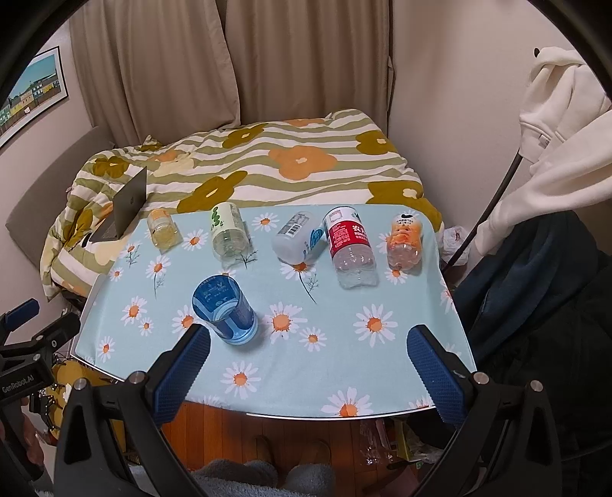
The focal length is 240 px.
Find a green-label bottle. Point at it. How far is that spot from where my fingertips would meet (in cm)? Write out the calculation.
Where the fingertips would meet: at (308, 325), depth ≈ 12.9 cm
Green-label bottle: at (228, 235), depth ≈ 37.3 cm
Ahead = object depth − fingertip depth = 37.3 − 12.9 = 24.4 cm
Right of the fingertips ≈ -12.9 cm
Down from the fingertips ≈ -7.7 cm
Total distance = √(ahead² + right² + down²) = √(24.4² + (-12.9)² + (-7.7)²) = 28.7 cm
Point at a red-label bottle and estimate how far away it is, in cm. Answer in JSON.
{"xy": [350, 245], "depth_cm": 33.9}
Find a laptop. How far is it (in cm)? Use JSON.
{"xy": [124, 208], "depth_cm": 74.3}
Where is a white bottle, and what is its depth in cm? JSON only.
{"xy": [300, 241], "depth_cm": 35.8}
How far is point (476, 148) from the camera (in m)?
0.584
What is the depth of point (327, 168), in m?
0.903
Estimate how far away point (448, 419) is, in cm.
6.1
